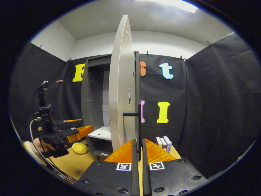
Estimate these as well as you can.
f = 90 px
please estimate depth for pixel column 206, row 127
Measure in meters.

Somewhere near 0.625 meters.

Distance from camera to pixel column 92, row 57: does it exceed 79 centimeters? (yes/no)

No.

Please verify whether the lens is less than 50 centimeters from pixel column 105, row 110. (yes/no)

No.

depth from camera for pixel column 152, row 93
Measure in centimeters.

Pixel column 152, row 93 sits about 101.0 centimeters away.

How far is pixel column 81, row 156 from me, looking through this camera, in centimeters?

It's 57.1 centimeters away.

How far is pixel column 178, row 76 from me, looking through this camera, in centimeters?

I'd say 102.4 centimeters.

